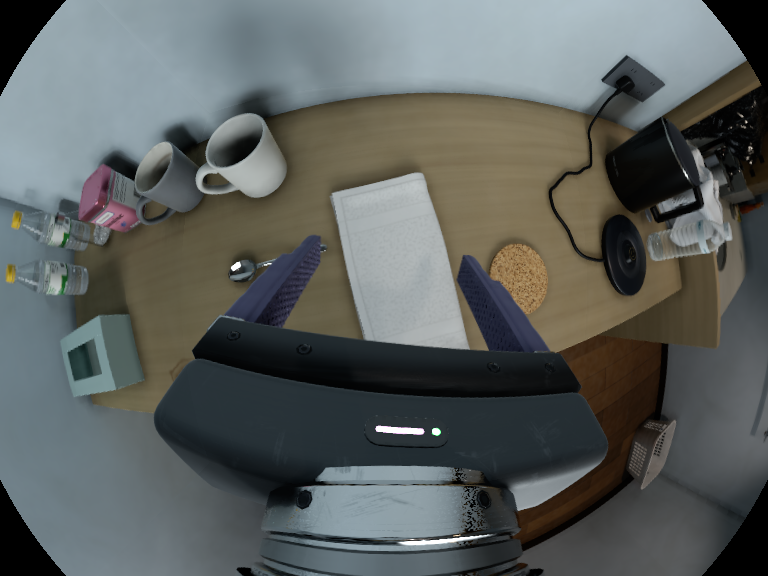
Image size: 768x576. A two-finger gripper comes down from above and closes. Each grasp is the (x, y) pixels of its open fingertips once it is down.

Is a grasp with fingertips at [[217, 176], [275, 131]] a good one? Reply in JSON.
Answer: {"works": true}

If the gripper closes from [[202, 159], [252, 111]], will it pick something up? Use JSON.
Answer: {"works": false, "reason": "slips"}

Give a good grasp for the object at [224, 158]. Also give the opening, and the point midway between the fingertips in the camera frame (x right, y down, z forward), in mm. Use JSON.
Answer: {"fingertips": [[217, 177], [273, 129]], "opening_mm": 90, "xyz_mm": [-168, -164, 252]}

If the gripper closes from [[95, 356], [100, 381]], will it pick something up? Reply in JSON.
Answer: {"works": false, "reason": "too_narrow"}

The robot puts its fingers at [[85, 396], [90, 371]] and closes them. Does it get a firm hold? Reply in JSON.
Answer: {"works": true}

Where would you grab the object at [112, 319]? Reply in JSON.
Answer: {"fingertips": [[97, 366], [106, 399]]}

